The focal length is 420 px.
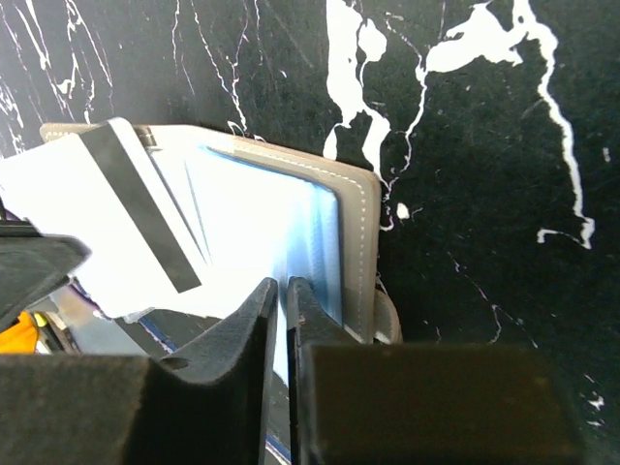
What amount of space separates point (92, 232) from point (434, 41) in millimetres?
154

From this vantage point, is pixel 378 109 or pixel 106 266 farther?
pixel 106 266

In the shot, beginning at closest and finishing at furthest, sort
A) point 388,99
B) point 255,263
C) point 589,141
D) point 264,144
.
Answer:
point 589,141 < point 388,99 < point 264,144 < point 255,263

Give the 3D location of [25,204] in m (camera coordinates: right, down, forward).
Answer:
(-0.113, -0.011, 0.164)

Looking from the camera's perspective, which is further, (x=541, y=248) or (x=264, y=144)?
(x=264, y=144)

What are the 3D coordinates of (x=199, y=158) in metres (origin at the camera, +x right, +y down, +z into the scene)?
(-0.041, -0.027, 0.155)

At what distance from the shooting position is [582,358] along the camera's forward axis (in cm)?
10.0

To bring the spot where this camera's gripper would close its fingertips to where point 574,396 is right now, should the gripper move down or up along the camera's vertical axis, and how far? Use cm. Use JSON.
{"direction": "down", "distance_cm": 2.2}

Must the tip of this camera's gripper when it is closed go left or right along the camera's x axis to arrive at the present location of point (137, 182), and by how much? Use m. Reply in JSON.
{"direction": "left", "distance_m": 0.059}

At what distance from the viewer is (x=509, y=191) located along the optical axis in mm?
93

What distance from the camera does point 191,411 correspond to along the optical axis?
0.130 ft

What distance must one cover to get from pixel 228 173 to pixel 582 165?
0.340ft

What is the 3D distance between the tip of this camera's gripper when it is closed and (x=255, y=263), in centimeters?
1.6

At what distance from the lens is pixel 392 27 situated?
0.304 ft

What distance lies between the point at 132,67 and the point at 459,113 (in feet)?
0.456

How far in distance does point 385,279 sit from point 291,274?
3.3 centimetres

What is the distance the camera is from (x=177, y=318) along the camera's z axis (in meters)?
0.294

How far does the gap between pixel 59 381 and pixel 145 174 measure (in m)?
0.147

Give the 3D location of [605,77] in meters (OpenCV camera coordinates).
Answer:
(0.051, -0.026, 0.072)

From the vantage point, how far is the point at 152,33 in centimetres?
15.2

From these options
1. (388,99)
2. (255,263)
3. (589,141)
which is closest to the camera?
(589,141)

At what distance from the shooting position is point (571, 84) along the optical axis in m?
0.076

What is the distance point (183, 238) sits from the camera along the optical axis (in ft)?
0.603

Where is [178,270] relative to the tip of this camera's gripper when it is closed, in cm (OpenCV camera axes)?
(-5.0, -0.1, 4.4)

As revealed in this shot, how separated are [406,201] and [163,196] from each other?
10.5cm

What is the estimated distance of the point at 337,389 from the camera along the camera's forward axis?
3.1 centimetres

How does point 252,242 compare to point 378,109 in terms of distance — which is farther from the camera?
point 252,242
